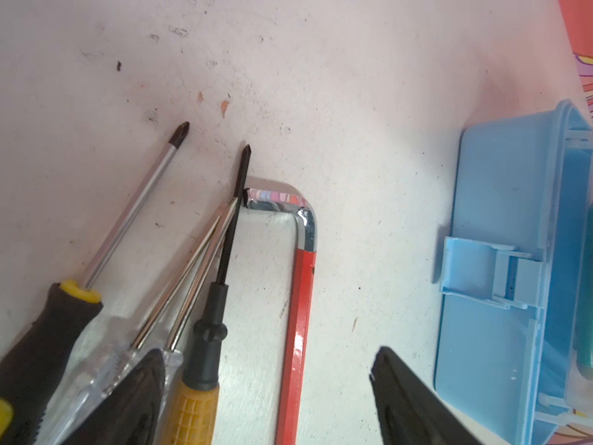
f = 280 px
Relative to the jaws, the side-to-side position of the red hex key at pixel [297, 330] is two centimetres to the right.
